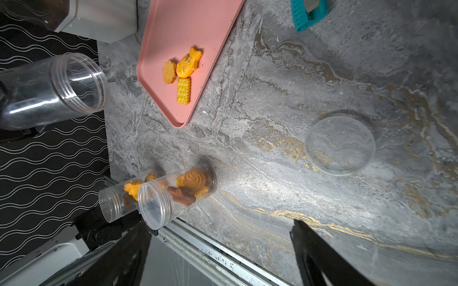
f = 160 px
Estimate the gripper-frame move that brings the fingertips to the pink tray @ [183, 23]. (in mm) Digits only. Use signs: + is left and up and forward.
+77, +138, +305
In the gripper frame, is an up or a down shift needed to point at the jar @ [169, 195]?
down
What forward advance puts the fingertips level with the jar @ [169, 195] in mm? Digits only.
110
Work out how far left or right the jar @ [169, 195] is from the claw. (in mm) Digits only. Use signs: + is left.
+77
